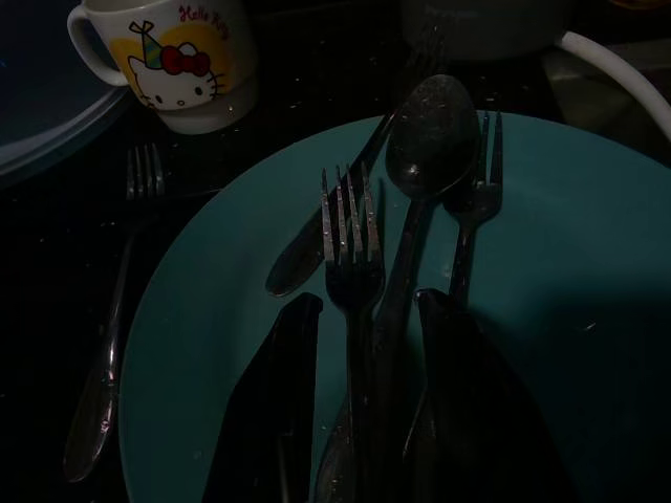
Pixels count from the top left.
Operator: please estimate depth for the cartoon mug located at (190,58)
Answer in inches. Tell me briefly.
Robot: 9.2 inches, roughly.
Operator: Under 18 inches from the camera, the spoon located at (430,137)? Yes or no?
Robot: yes
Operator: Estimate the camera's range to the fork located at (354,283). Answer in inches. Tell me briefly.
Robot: Depth: 6.6 inches.
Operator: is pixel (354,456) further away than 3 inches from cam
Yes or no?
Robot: yes
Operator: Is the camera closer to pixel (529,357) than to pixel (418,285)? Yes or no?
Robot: yes
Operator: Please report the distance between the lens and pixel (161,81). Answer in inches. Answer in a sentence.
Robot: That's 9.5 inches.
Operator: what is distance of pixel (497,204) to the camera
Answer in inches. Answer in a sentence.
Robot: It's roughly 7.2 inches from the lens.
